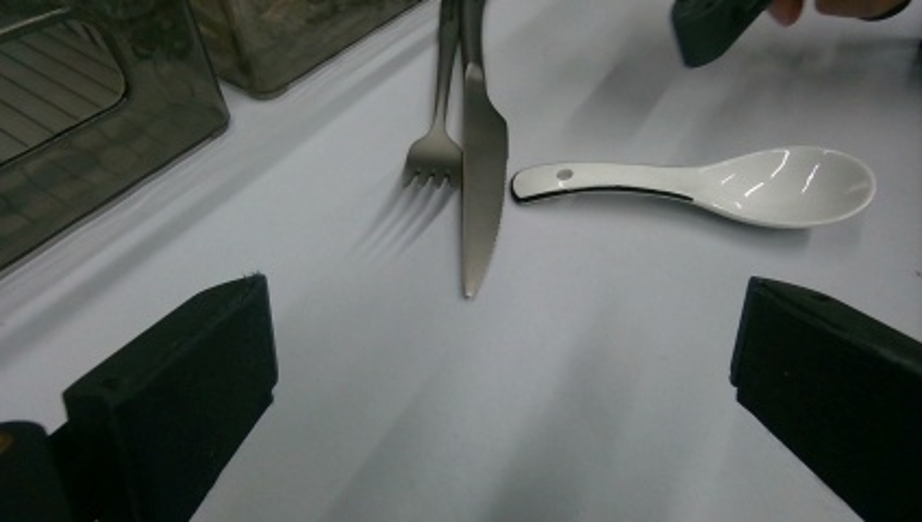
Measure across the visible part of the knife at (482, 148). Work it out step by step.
Physical size ~ 1.9 cm
Endpoints: (464, 148), (507, 148)
Size in pixels = 507 - 464 = 43 px
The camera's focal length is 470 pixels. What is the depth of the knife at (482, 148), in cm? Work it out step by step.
Depth = focal length * physical size / size in pixels = 470 * 1.9 / 43 = 20.8 cm
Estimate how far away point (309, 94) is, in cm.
21.9
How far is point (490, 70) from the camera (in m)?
0.239
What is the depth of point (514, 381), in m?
0.142
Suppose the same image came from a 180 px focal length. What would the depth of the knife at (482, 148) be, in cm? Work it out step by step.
Depth = focal length * physical size / size in pixels = 180 * 1.9 / 43 = 8.0 cm
